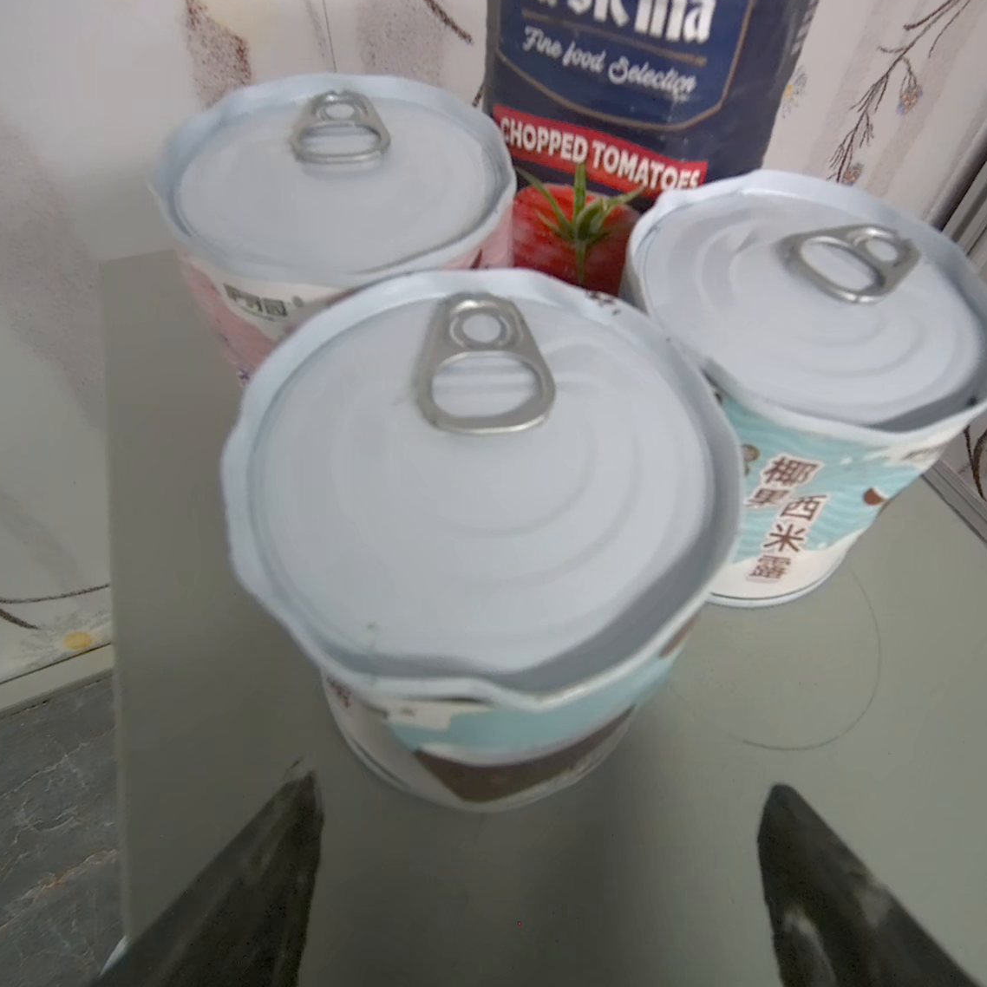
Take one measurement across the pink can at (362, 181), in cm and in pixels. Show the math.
Actual size ≈ 7.4 cm
Endpoints: (184, 259), (494, 125)
Size in pixels = √((494 − 184)² + (259 − 125)²) = 338 px
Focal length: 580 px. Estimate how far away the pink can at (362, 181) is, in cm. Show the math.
Depth = focal length × actual size ÷ size in pixels = 580 × 7.4 ÷ 338 = 12.7 cm
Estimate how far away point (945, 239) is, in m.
0.127
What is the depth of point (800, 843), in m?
0.079
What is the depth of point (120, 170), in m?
0.278
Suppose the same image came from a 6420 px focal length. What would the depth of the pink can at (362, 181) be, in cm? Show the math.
Depth = focal length × actual size ÷ size in pixels = 6420 × 7.4 ÷ 338 = 140.6 cm
